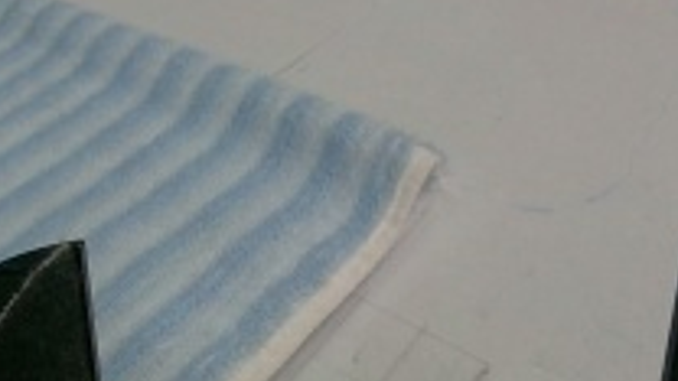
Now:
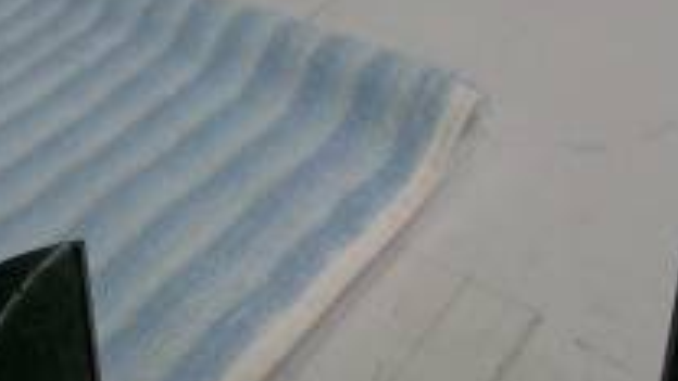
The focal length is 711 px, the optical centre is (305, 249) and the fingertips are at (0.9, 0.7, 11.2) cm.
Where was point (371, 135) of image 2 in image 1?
[335, 191]
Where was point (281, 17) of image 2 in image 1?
[255, 74]
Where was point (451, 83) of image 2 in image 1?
[411, 145]
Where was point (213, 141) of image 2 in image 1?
[186, 191]
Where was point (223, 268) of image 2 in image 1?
[193, 316]
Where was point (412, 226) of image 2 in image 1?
[372, 279]
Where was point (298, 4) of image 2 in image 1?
[268, 61]
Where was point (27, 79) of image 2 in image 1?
[8, 123]
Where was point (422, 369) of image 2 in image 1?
out of view
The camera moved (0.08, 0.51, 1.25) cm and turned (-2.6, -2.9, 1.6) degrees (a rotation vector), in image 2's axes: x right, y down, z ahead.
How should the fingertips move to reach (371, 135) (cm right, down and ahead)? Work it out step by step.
Match in image 1: (335, 191)
Lens distortion: small
With the camera's turn undone = (335, 191) rotated by (2.6, 2.9, -1.6) degrees = (369, 157)
Shift in y = 157 - 135 = 22 px
Pixels from centre = 157 - 249 = -92 px
Depth = (focal length * move down - pixels from centre * move ahead) / shift = (711 * 0.51 - (-92) * 1.25) / 22 = (362.61 - (-115)) / 22 = 477.61 / 22 = 21.7 cm
Right of the camera = (x - centre x) * depth / focal length = (371 - 305) * 21.7 / 711 = 2.0 cm
Down from the camera = (y - centre y) * depth / focal length = (135 - 249) * 21.7 / 711 = -3.5 cm
From the fingertips = (right, down, depth) - fingertips = (2.0, -3.5, 21.7) - (0.9, 0.7, 11.2) = (1.1, -4.2, 10.5) cm
If I closed now, would that point be between the fingertips? no
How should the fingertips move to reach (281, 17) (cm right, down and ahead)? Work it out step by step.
Match in image 1: (255, 74)
Lens distortion: small
With the camera's turn undone = (255, 74) rotated by (2.6, 2.9, -1.6) degrees = (285, 41)
Shift in y = 41 - 17 = 24 px
Pixels from centre = 41 - 249 = -208 px
Depth = (focal length * move down - pixels from centre * move ahead) / shift = (711 * 0.51 - (-208) * 1.25) / 24 = (362.61 - (-260)) / 24 = 622.61 / 24 = 25.9 cm
Right of the camera = (x - centre x) * depth / focal length = (281 - 305) * 25.9 / 711 = -0.9 cm
Down from the camera = (y - centre y) * depth / focal length = (17 - 249) * 25.9 / 711 = -8.5 cm
From the fingertips = (right, down, depth) - fingertips = (-0.9, -8.5, 25.9) - (0.9, 0.7, 11.2) = (-1.8, -9.2, 14.7) cm
If I closed now, would that point be between the fingertips? no
